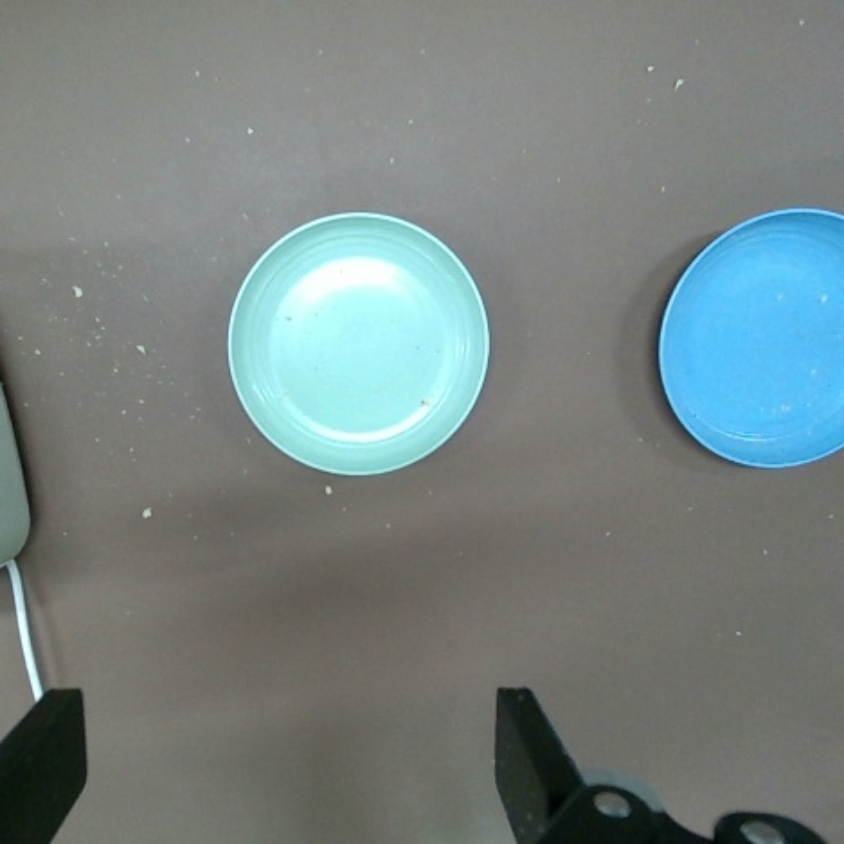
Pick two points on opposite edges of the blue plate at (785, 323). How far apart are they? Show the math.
Real span ≈ 19.7 cm
Edges: (782, 211), (782, 466)
Apparent span = 466 - 211 = 255 px
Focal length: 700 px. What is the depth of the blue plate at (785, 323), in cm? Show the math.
Distance = focal length · real span / apparent span = 700 · 19.7 / 255 = 54.1 cm
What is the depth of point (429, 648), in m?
0.596
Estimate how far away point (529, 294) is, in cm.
54.6
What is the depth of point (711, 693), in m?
0.605
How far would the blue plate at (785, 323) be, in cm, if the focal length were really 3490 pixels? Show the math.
Distance = focal length · real span / apparent span = 3490 · 19.7 / 255 = 269.6 cm
